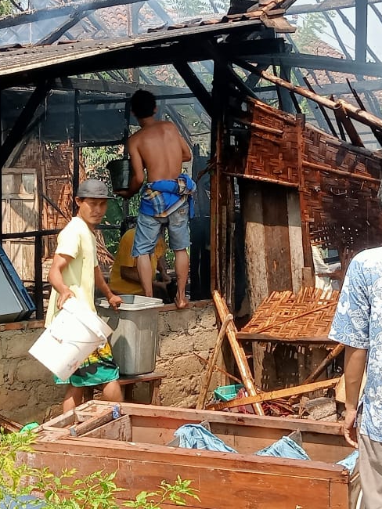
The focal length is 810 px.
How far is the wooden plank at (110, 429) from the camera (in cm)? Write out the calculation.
Endpoints: (84, 435), (132, 435)
Real span ≈ 29.2 cm
Span in the image = 132 - 84 = 48 px
Distance from the camera = focal length × real span / span in the image = 810 × 29.2 / 48 = 492.8 cm
